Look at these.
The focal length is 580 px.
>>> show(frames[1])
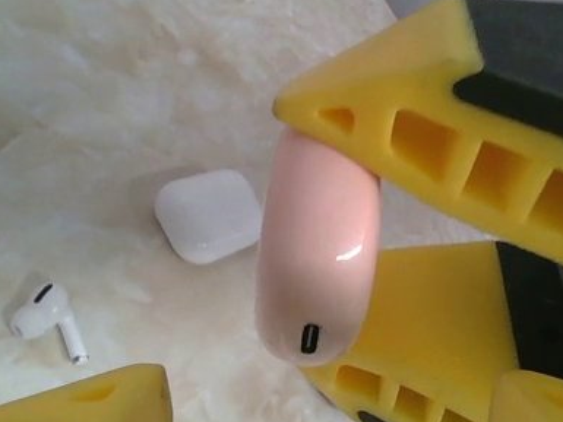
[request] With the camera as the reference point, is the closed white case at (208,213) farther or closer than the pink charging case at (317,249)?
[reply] farther
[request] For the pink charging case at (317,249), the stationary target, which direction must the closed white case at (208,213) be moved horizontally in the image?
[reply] right
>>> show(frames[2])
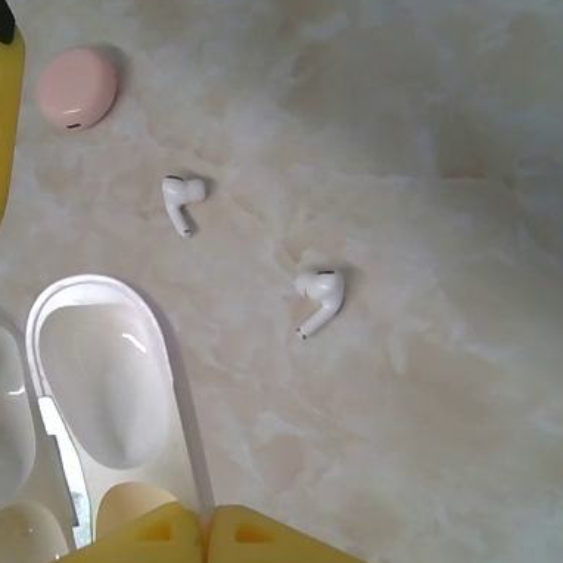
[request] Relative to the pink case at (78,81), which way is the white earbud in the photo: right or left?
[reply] right
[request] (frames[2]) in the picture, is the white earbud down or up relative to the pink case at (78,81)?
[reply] down
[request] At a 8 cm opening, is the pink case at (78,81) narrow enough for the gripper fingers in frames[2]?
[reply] yep
